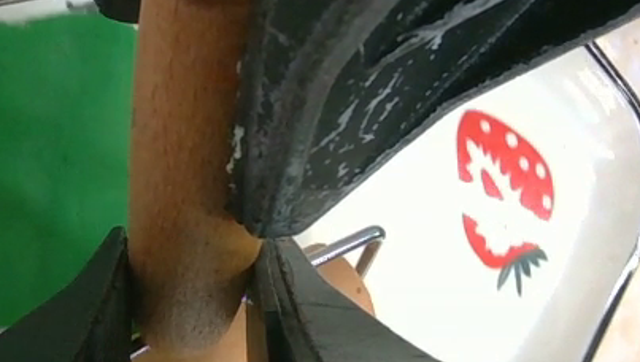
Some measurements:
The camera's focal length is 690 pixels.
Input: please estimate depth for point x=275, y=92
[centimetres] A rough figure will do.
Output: 6
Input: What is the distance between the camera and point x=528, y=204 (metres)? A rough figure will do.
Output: 0.27
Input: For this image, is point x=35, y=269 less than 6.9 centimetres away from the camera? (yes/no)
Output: No
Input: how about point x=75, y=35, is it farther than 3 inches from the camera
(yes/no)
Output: Yes
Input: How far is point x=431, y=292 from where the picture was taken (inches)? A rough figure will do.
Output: 10
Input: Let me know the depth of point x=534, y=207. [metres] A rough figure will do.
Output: 0.27
